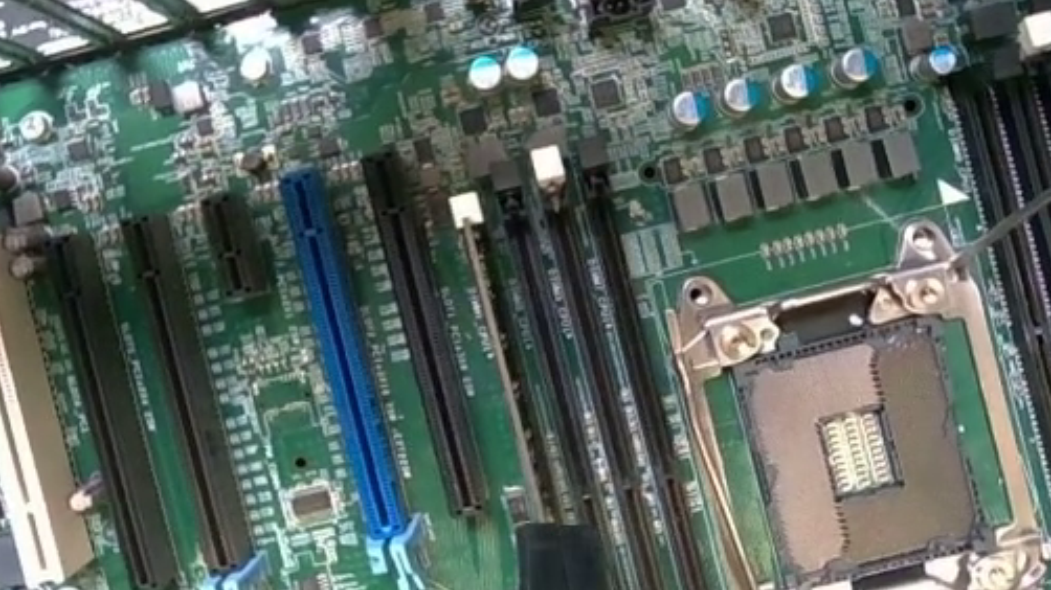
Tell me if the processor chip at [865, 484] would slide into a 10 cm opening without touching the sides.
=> yep
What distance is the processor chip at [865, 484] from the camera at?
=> 20.3 cm
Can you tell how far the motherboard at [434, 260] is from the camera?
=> 20.7 cm
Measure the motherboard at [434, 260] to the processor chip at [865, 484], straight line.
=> 12.1 cm
